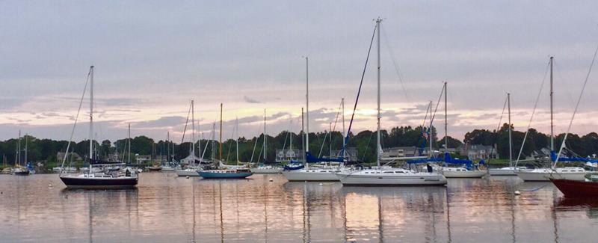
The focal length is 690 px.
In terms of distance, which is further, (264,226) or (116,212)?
(116,212)

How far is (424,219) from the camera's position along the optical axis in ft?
98.6

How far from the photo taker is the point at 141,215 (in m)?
33.4

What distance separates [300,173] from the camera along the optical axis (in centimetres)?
7288

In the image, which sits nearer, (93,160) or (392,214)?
(392,214)

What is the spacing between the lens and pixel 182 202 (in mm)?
41719

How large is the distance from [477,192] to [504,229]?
2567cm

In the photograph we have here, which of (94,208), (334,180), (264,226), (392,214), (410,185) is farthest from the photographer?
(334,180)

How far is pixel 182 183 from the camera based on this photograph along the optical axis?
73938mm

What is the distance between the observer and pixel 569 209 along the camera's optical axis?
3422 centimetres

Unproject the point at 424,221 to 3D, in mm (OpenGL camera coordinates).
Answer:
(5275, -4220, -29062)

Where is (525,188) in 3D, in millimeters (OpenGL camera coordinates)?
(18755, -5518, -57219)

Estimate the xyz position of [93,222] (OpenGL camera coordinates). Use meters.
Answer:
(-9.23, -4.52, -30.91)

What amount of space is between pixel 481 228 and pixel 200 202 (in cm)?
2004

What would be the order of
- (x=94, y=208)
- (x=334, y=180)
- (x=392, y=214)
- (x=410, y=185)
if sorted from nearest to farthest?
(x=392, y=214) < (x=94, y=208) < (x=410, y=185) < (x=334, y=180)

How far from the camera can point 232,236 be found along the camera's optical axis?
2447 cm

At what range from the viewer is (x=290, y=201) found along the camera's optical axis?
136ft

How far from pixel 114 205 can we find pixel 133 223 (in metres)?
12.7

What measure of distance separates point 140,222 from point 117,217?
3.32 metres

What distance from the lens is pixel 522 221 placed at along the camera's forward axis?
28.8 m

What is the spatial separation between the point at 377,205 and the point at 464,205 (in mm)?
4799

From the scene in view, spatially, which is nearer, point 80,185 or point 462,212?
point 462,212

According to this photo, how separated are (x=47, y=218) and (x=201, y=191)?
79.6 ft
